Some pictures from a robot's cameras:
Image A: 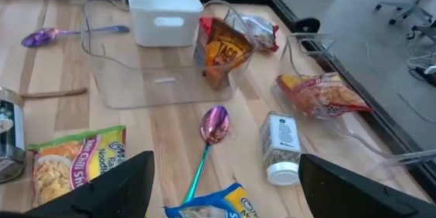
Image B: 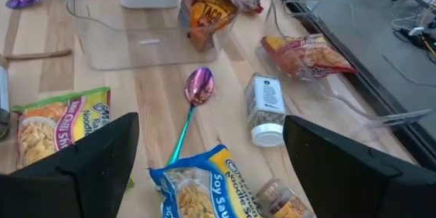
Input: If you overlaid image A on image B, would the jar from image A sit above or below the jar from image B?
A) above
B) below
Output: B
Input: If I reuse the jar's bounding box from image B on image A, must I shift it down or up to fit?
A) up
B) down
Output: B
